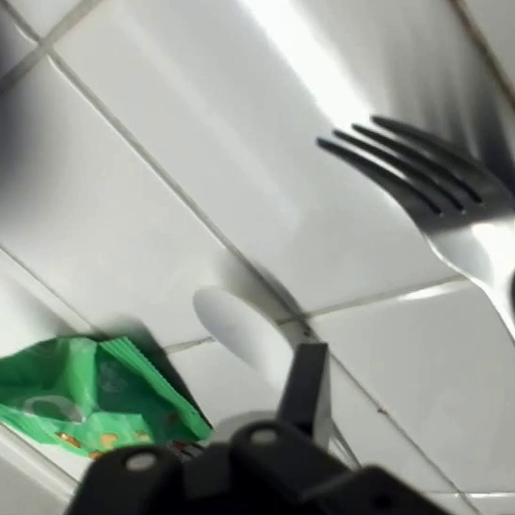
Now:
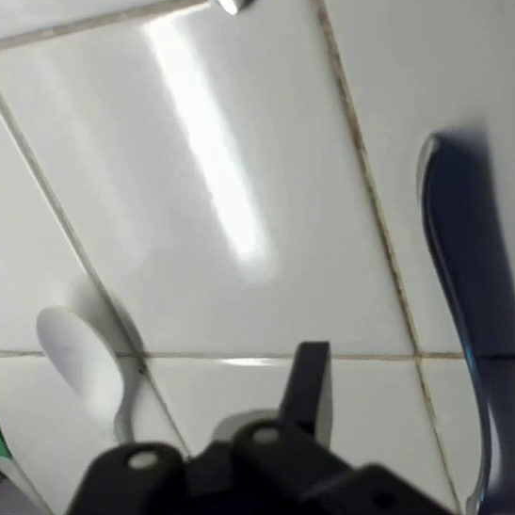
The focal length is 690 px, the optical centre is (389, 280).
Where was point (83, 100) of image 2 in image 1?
[155, 59]
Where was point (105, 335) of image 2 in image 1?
[261, 306]
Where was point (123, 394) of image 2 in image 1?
[298, 361]
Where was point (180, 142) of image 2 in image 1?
[262, 71]
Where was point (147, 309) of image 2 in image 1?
[291, 267]
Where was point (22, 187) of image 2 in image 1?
[137, 176]
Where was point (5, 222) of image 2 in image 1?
[136, 216]
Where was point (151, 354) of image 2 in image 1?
[310, 313]
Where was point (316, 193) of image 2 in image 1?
[424, 78]
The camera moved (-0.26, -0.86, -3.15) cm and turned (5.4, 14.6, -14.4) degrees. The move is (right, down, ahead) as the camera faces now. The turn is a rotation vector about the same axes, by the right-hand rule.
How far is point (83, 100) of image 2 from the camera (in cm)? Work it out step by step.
Same point in image 1: (155, 59)
Lens distortion: small
Corrected for the turn = (155, 59) rotated by (-5.4, -14.6, 14.4) degrees = (12, 29)
Disparity in x = 12 - 83 = -71 px
Pixels from centre = 12 - 389 = -377 px
Depth = (focal length · move right - pixels from centre · move ahead) / disparity = (690 · (-0.26) - (-377) · (-3.15)) / (-71) = (-179.4 - 1187.55) / (-71) = -1366.95 / (-71) = 19.3 cm
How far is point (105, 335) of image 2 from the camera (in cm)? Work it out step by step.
Same point in image 1: (261, 306)
Lens distortion: small
Corrected for the turn = (261, 306) rotated by (-5.4, -14.6, 14.4) degrees = (55, 317)
Disparity in x = 55 - 105 = -50 px
Pixels from centre = 55 - 389 = -334 px
Depth = (focal length · move right - pixels from centre · move ahead) / disparity = (690 · (-0.26) - (-334) · (-3.15)) / (-50) = (-179.4 - 1052.1) / (-50) = -1231.5 / (-50) = 24.6 cm
